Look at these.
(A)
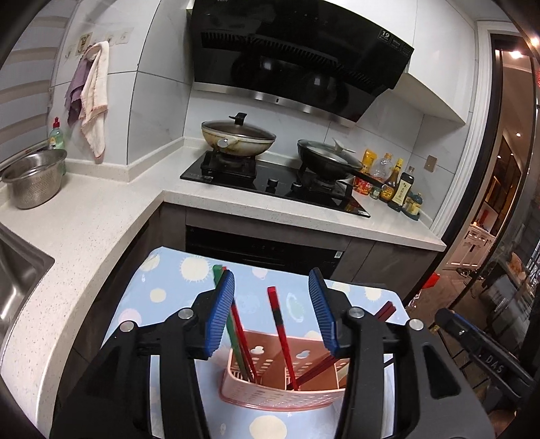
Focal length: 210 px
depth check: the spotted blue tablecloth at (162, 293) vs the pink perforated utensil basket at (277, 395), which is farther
the spotted blue tablecloth
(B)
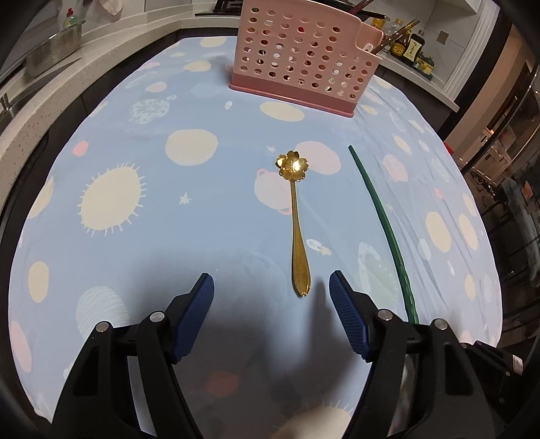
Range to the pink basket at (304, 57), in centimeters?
18.8 centimeters
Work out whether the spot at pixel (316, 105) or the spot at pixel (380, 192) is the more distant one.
the spot at pixel (316, 105)
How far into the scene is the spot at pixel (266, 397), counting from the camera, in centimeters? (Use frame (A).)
16.4 centimeters
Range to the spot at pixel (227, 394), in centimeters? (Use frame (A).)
18.7 centimeters
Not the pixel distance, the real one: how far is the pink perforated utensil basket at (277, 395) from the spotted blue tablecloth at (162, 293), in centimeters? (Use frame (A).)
28.6 centimeters
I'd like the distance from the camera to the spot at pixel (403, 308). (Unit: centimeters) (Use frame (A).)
46.2 centimeters
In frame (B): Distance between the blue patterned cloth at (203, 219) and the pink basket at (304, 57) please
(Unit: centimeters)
21.6 centimeters
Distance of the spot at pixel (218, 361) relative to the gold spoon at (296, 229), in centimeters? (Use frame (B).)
10.3 centimeters
